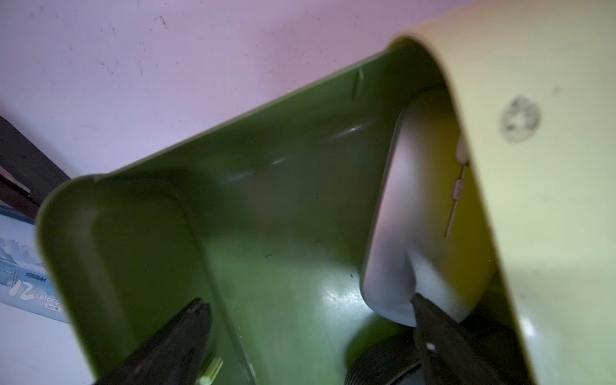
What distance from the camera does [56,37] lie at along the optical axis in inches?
9.91

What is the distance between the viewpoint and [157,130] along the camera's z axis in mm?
262

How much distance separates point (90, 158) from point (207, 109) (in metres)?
0.153

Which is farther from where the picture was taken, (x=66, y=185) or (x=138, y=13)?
(x=138, y=13)

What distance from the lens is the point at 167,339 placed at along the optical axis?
7.2 centimetres

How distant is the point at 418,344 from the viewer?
9.0cm

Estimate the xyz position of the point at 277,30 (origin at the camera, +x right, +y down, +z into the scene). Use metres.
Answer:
(-0.038, -0.180, 0.260)

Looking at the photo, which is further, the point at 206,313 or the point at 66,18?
the point at 66,18

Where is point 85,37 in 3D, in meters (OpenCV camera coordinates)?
(-0.263, -0.167, 0.253)

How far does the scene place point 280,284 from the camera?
0.155 meters

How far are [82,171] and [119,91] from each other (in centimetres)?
10.3

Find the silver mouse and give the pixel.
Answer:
[393,216]

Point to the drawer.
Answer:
(283, 150)

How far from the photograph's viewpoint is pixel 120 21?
0.830 ft

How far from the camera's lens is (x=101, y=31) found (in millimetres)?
253

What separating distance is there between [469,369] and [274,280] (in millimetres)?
117

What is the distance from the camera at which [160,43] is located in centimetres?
25.6

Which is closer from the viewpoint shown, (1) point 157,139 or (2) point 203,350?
(2) point 203,350
